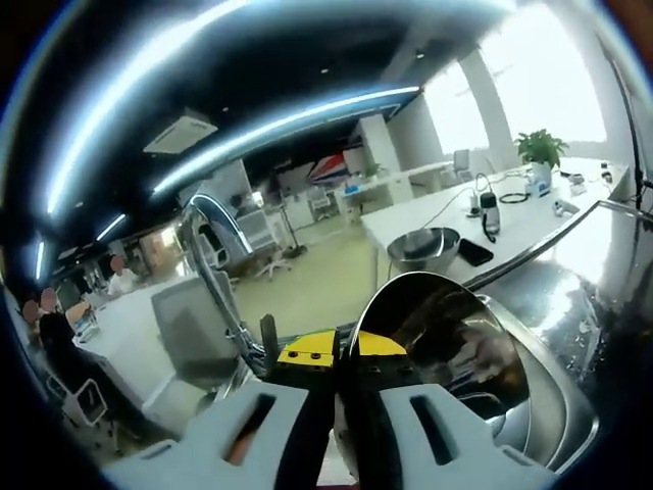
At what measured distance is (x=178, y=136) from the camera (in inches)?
86.18

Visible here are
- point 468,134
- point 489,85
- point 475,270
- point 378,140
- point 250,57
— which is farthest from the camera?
point 378,140

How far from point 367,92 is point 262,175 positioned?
301.6 centimetres

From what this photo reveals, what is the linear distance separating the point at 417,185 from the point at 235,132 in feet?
12.854

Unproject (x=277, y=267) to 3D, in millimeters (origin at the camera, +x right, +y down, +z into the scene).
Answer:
(-976, 569, 3618)

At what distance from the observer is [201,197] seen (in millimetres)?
184

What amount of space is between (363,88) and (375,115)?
5.867 ft

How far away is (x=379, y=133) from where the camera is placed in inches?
208.21

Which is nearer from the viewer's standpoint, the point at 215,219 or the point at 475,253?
the point at 215,219

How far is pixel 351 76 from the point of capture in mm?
2934

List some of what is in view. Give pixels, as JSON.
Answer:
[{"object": "curved chrome faucet", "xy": [215, 276]}]

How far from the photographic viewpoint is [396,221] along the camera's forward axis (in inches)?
43.11

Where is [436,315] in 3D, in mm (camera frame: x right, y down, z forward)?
(91, 72, 168)

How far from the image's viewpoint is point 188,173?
359.5 cm

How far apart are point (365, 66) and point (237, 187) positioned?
328.7cm

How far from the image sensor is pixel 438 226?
820mm

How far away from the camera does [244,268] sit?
3.643 meters

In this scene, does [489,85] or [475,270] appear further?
[489,85]
